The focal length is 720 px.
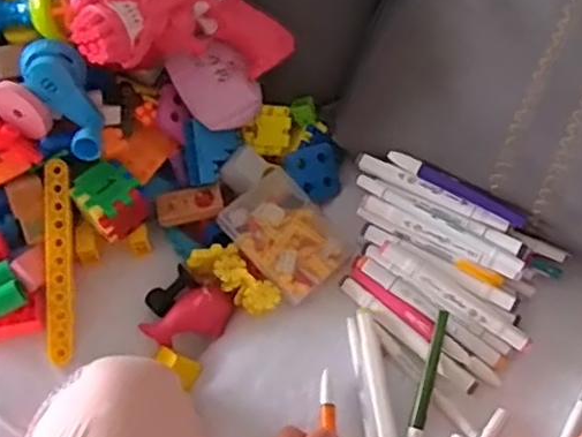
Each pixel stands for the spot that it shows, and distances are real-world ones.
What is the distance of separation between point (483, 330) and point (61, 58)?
0.427 meters

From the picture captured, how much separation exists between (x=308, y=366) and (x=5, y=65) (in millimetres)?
371

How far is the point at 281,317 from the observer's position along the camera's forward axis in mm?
644

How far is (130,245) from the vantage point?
671 mm

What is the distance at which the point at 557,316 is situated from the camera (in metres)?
0.630

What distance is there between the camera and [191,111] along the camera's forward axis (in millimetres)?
654

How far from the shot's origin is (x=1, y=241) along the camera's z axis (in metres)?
0.661

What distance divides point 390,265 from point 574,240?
0.155 meters

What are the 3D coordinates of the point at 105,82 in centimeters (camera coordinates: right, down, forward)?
(-16.7, -12.2, 65.4)

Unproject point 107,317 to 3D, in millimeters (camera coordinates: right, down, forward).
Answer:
(-171, 93, 678)

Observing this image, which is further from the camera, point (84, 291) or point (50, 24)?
point (84, 291)

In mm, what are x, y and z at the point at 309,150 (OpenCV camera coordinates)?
(18, -66, 706)

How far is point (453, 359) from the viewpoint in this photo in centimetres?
61.7

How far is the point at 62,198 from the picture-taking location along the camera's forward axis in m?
0.647

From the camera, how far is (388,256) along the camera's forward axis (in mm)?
629

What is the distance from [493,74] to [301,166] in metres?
0.202

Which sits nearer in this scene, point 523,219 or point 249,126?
point 523,219

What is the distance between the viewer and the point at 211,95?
0.651 metres

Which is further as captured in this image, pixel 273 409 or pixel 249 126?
pixel 249 126

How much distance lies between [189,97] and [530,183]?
0.305m

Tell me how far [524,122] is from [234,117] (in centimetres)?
25.4
